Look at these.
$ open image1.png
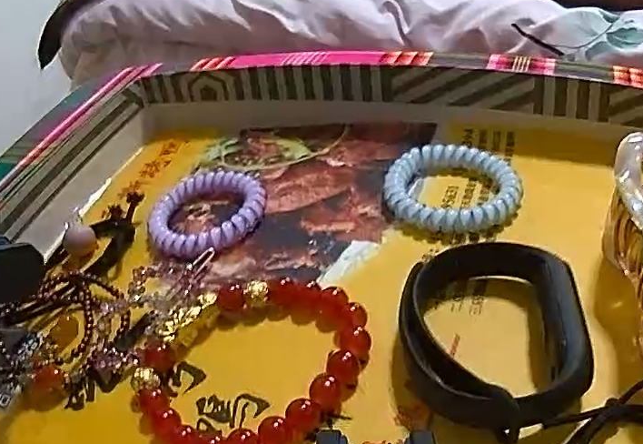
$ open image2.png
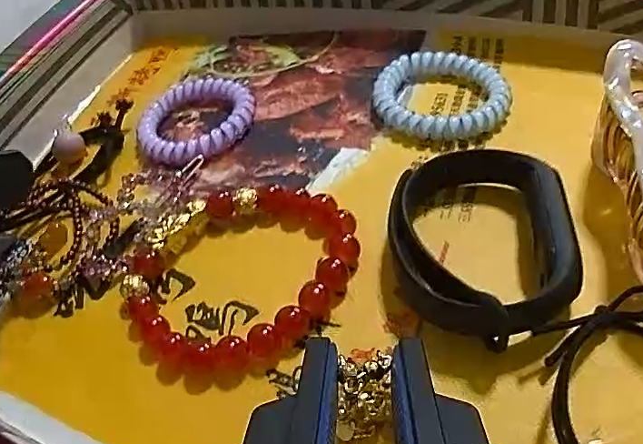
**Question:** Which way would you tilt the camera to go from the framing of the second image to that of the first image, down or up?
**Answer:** Up

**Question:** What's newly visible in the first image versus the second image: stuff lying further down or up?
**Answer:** Up

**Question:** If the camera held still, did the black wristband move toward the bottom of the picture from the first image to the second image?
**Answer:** No

